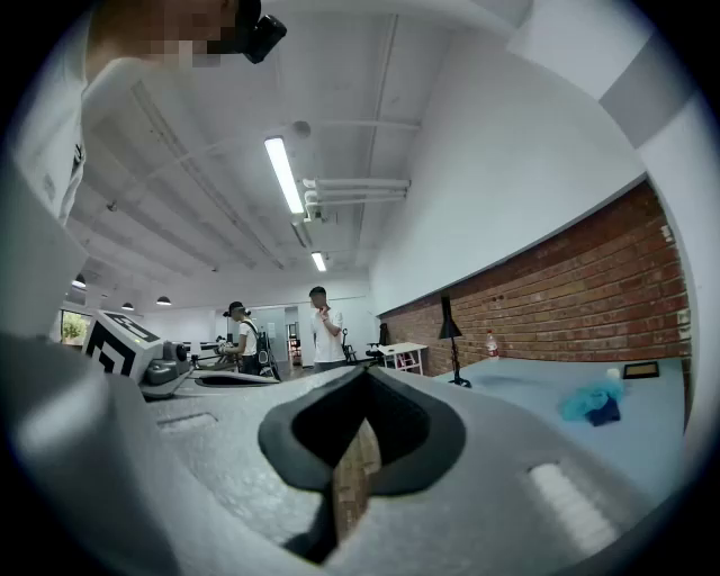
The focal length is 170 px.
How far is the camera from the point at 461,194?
110.2cm

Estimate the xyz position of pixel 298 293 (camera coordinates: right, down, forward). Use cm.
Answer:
(-215.3, 26.4, 542.6)

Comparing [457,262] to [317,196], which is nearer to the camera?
[457,262]

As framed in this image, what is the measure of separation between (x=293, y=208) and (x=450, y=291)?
2.31 metres

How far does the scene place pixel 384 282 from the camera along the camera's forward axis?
3860 mm

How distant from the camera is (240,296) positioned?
510.7cm

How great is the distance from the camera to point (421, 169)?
1584 millimetres

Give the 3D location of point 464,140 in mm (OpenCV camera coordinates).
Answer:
(736, -1063, 904)

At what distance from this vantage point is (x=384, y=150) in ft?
5.73

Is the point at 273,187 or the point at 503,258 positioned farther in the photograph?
the point at 273,187

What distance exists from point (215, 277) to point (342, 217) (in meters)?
5.53

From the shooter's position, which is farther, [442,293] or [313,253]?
[313,253]

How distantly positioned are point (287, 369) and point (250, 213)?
4.67m

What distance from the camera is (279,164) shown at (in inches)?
57.66

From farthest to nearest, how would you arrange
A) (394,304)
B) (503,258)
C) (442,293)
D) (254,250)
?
(254,250)
(394,304)
(442,293)
(503,258)

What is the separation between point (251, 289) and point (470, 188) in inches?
249.78

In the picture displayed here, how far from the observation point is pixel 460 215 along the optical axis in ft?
3.84

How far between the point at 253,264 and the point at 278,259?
1.02 m

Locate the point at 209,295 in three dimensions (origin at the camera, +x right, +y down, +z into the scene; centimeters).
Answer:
(-549.7, 36.5, 484.6)

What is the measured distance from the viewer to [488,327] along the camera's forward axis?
115.5cm

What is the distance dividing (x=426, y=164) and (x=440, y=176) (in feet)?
0.96

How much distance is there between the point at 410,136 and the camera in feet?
5.13

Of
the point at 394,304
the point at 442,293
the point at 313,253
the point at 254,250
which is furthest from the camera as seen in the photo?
the point at 254,250
